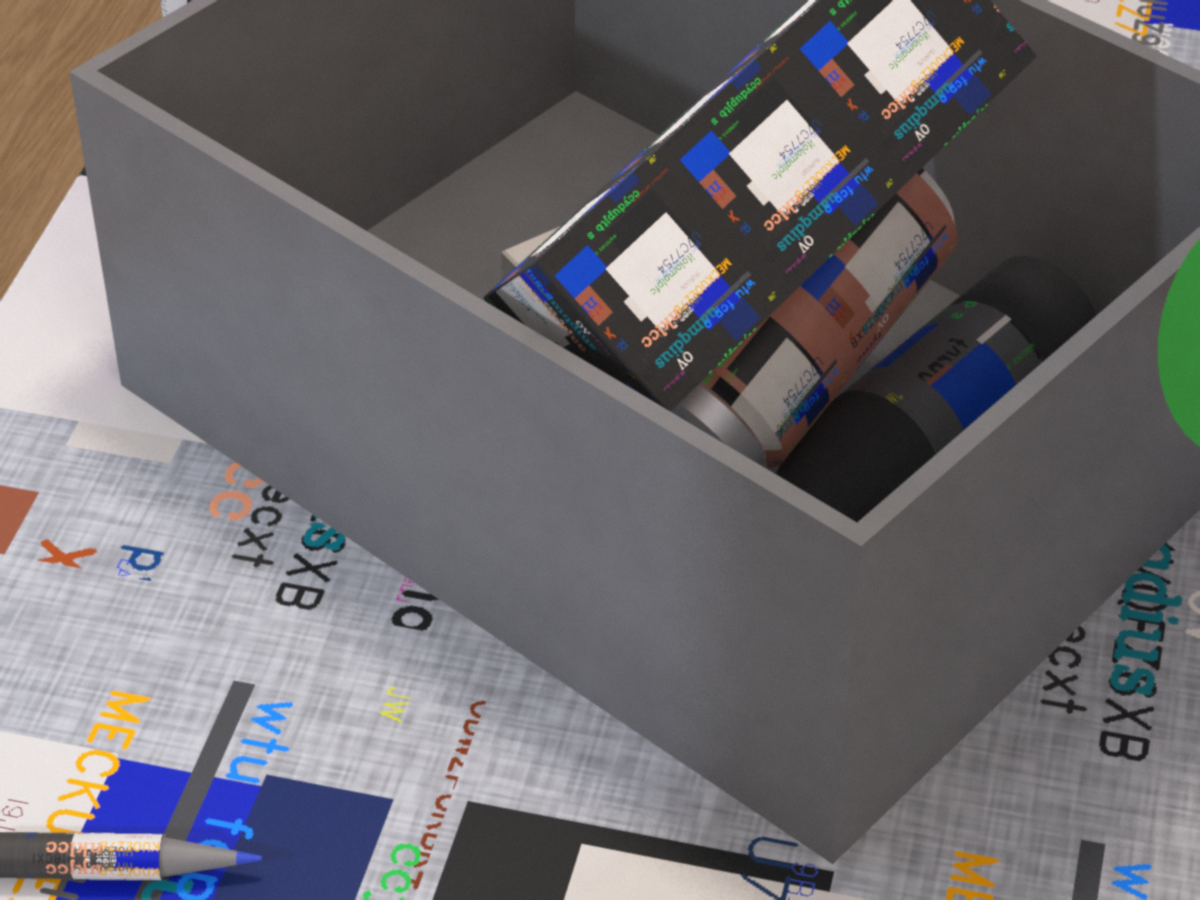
Find the depth of the box located at (x=759, y=185). Measure in centimetres. Answer: Approximately 101.2cm
Does pixel (x=294, y=762) sit beyond the 200cm mark from the camera? Answer: No
Estimate how far pixel (x=362, y=119) lies from the box located at (x=759, y=185) in the physical scene. Measure in centimetres. Answer: Approximately 30.1cm
Not the pixel distance, the real one: how far is pixel (x=1059, y=333) from pixel (x=829, y=890), in centimetres? Answer: Approximately 27.9cm
which is deeper pixel (x=829, y=890) or pixel (x=362, y=119) Answer: Pixel (x=362, y=119)
For pixel (x=897, y=527) and pixel (x=1059, y=333), whose distance to the camera is larger? Answer: Pixel (x=1059, y=333)
What's the distance to pixel (x=655, y=182) from the camera position, in centimetres? Answer: Approximately 99.9cm
So is pixel (x=710, y=647) further from the camera than 55cm, would you say? Answer: Yes
